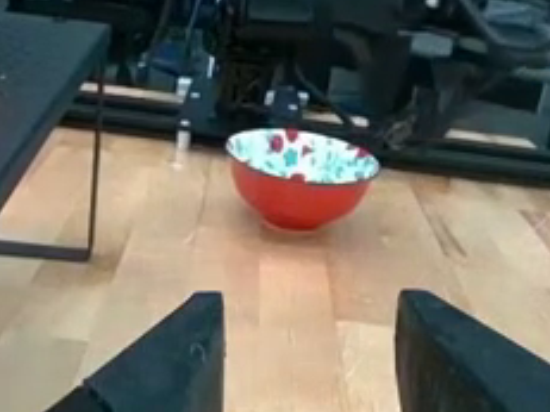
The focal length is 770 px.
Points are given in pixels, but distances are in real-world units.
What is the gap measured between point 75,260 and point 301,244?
169 millimetres

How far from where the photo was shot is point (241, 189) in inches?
22.95

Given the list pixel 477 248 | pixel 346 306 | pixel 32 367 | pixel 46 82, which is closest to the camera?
pixel 46 82

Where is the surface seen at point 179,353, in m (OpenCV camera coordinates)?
(-0.010, 0.016, 0.083)

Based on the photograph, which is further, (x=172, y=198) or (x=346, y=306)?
(x=172, y=198)

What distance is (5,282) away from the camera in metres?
0.463

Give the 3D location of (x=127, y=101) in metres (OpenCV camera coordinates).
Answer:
(-0.155, -0.110, 0.798)

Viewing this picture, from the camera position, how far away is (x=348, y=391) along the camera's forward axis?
1.356 feet

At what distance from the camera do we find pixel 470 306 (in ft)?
1.725

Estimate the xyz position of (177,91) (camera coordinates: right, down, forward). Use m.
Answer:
(-0.109, -0.126, 0.845)

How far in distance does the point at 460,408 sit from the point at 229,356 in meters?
0.355

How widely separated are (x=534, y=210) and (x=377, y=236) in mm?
189

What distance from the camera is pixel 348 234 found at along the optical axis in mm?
604

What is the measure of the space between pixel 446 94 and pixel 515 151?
301 millimetres

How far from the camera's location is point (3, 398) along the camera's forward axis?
14.36 inches

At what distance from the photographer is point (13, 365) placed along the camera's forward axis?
0.390 m

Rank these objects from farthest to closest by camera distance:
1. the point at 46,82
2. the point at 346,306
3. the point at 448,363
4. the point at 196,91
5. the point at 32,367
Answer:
1. the point at 196,91
2. the point at 346,306
3. the point at 32,367
4. the point at 46,82
5. the point at 448,363

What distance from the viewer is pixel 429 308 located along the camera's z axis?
0.324ft

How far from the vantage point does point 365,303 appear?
0.504 meters

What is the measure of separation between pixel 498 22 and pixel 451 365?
0.417 meters

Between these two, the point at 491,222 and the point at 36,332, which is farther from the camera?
the point at 491,222

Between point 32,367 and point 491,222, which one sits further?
point 491,222

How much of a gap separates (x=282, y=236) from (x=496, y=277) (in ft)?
0.521
